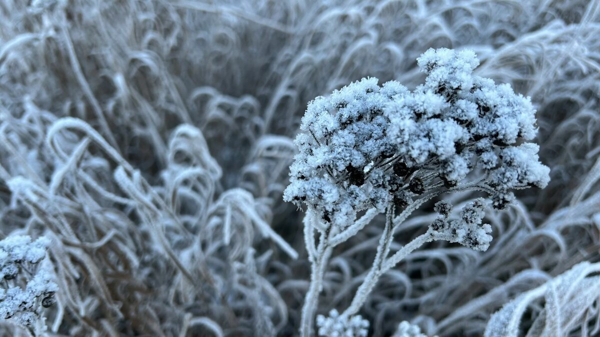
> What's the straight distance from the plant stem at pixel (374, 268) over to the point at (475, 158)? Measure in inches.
~1.8 inches
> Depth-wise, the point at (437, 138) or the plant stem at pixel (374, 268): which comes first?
the point at (437, 138)
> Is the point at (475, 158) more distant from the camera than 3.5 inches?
yes
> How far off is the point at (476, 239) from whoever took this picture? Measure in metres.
~0.135 metres
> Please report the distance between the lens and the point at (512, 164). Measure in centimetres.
~12.9 centimetres
